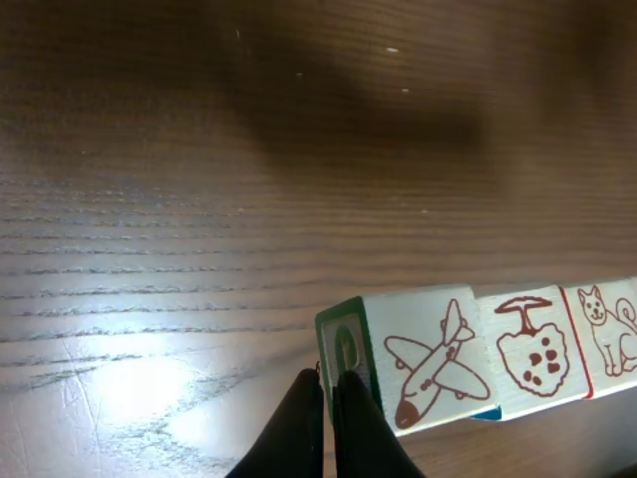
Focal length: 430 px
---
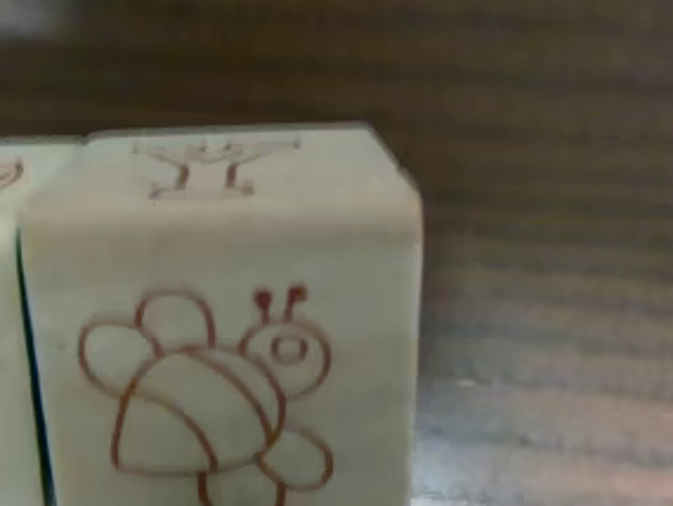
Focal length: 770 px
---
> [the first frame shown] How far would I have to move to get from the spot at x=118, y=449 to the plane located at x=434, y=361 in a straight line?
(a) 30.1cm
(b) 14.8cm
b
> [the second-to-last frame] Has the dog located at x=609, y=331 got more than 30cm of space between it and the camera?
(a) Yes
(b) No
b
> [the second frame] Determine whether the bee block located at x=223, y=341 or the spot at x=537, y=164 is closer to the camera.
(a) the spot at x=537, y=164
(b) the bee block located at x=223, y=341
b
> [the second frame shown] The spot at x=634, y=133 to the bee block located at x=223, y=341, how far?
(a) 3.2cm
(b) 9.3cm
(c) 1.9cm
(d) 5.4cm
d
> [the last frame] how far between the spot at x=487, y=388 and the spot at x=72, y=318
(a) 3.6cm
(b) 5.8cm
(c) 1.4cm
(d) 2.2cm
b
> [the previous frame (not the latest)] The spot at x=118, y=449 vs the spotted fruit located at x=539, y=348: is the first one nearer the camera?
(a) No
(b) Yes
a
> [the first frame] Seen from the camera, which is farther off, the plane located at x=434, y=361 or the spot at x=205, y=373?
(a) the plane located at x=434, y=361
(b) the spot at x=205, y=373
b
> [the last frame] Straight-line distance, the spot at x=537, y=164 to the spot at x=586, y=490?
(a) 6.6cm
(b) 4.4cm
b
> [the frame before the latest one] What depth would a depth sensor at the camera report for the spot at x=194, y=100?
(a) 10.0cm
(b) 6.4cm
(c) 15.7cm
c
